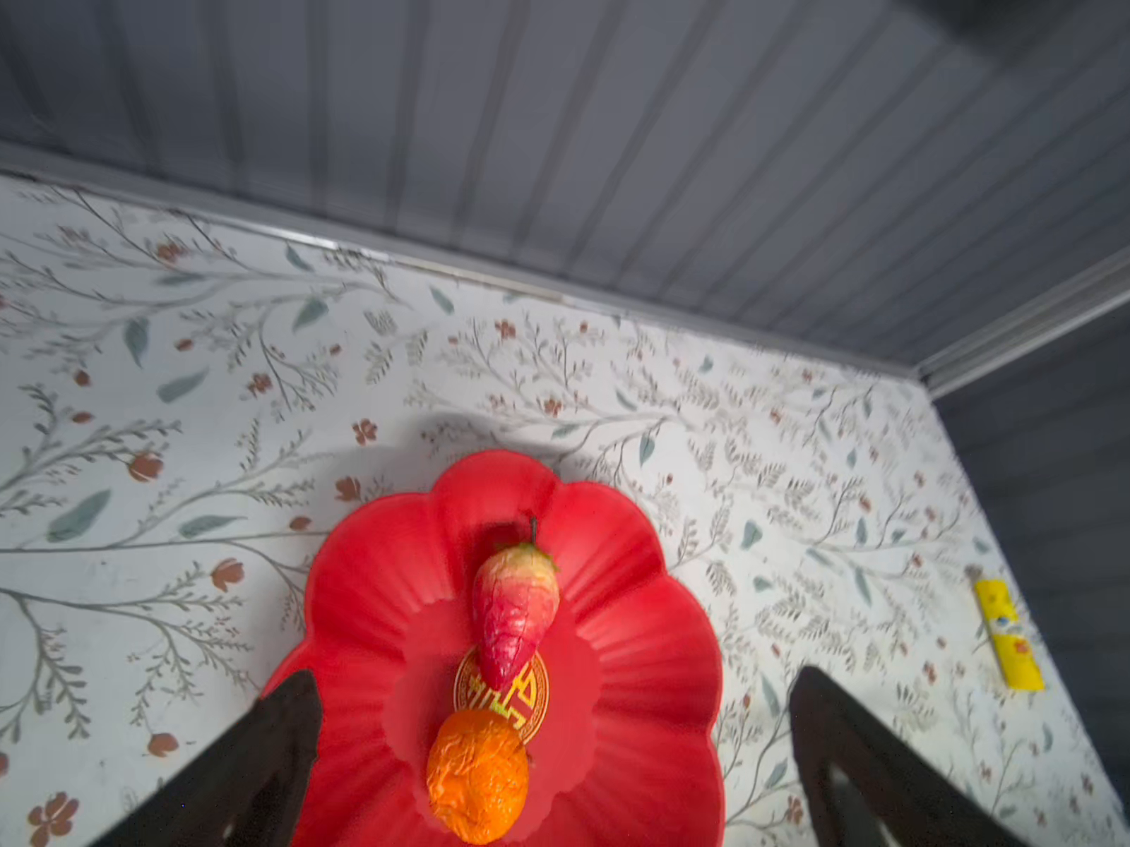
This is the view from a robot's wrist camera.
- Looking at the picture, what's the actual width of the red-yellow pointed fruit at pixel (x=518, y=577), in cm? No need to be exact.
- 5cm
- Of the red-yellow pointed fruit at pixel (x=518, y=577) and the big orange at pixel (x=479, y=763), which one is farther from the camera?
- the red-yellow pointed fruit
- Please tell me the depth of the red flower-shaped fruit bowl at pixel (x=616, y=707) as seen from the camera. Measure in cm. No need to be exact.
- 30cm
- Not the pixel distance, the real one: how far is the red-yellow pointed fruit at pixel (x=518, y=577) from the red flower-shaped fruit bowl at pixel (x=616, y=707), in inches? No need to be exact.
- 4in
